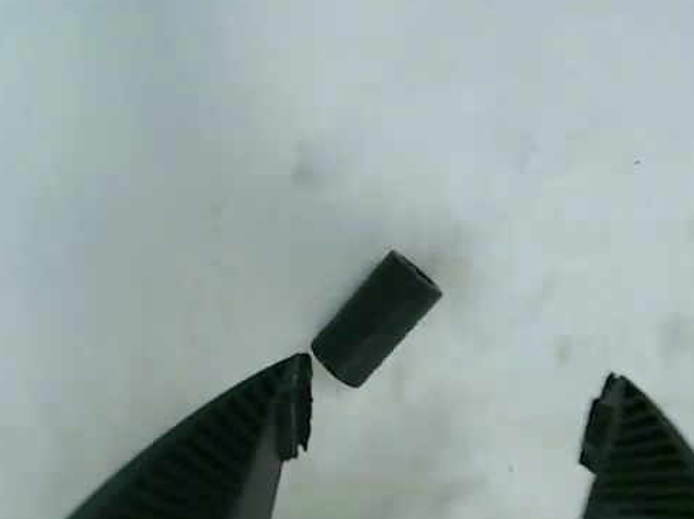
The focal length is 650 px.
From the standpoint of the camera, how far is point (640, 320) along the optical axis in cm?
16.8

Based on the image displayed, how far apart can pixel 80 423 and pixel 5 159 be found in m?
0.092

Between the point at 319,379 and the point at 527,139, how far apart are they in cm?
8.9

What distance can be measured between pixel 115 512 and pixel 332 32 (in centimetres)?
14.3

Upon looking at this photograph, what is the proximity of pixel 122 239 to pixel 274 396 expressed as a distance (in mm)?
111

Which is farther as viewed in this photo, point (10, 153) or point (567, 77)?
point (10, 153)

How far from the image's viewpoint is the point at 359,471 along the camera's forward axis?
7.43 inches

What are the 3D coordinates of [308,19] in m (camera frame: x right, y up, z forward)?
(-0.011, 0.069, 0.188)

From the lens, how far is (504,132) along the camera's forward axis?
17.5 centimetres

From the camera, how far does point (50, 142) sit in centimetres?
21.2

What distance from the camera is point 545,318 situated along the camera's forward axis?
6.85 inches

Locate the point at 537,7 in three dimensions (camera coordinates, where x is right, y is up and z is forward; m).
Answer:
(0.050, 0.066, 0.172)

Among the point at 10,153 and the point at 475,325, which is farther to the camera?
the point at 10,153

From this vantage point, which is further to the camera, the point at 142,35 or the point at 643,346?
the point at 142,35

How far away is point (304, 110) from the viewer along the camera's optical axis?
0.189m

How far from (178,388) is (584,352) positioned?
0.120 meters

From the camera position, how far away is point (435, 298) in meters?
0.171

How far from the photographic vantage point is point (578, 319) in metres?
0.172

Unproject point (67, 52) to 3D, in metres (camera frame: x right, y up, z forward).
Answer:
(-0.090, 0.067, 0.209)

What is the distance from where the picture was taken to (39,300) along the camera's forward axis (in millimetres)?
216

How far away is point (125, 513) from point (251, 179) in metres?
0.123
